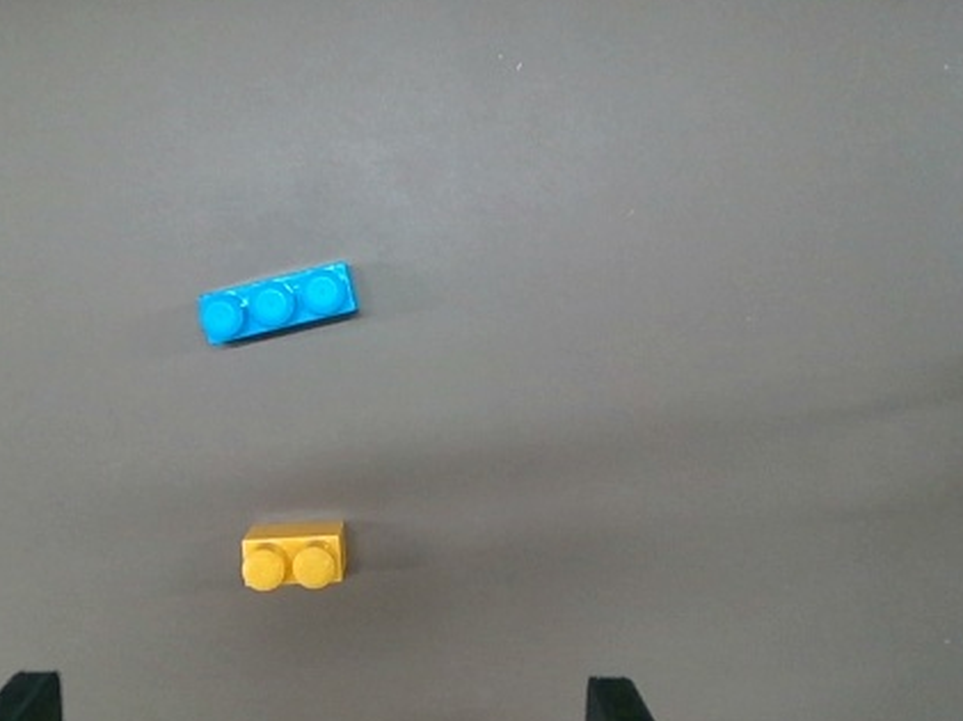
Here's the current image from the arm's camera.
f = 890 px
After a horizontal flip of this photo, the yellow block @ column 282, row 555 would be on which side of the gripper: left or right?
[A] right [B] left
[A]
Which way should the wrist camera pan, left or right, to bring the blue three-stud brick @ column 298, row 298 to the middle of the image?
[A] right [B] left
[B]
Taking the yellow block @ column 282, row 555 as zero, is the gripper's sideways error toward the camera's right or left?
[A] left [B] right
[B]
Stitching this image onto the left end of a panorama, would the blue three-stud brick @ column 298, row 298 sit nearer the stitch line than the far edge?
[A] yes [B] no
[B]
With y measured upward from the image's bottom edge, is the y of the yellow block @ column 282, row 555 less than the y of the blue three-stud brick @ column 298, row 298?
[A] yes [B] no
[A]
